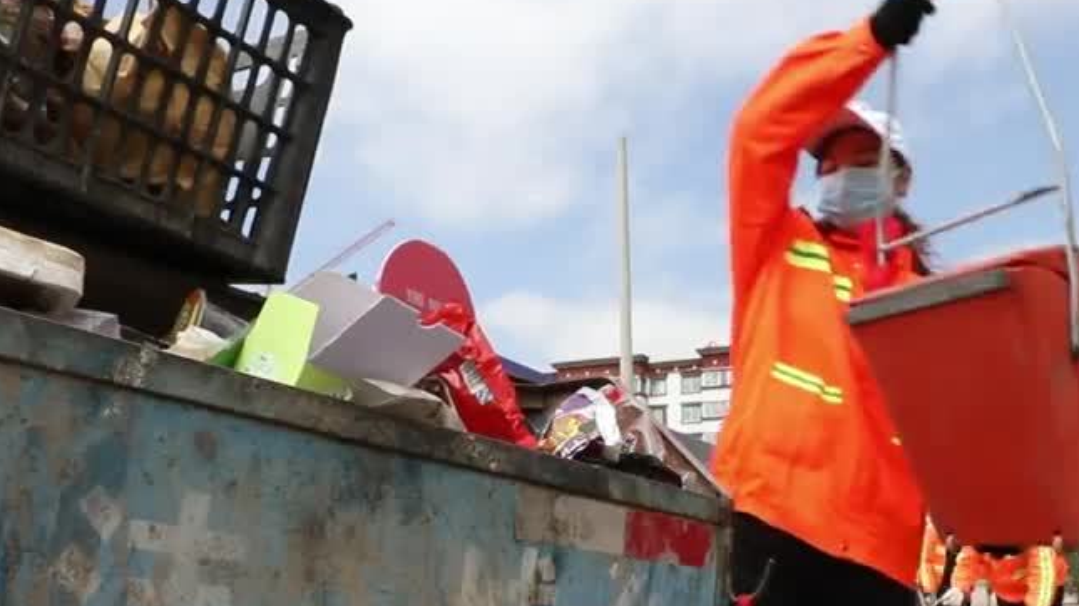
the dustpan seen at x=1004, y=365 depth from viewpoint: 1.41 m.
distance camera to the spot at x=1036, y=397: 1.43 m.
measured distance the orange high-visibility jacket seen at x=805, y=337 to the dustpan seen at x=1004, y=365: 0.46 m.
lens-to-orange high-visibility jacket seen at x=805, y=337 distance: 1.82 m.
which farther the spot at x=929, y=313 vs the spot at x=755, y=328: The spot at x=755, y=328.
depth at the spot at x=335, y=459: 1.09 m.
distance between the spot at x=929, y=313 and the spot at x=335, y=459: 0.67 m.
